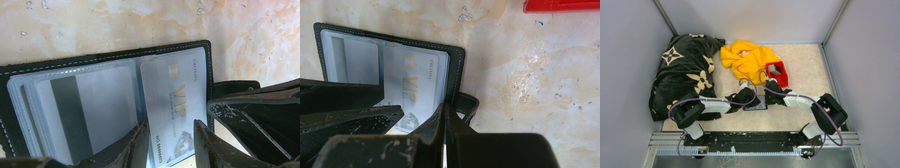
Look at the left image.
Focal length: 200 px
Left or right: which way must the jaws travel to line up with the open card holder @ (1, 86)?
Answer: For the open card holder @ (1, 86), it's left.
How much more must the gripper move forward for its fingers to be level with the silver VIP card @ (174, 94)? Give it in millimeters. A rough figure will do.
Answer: About 25 millimetres.
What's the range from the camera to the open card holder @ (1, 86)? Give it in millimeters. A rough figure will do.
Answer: It's about 99 millimetres away.
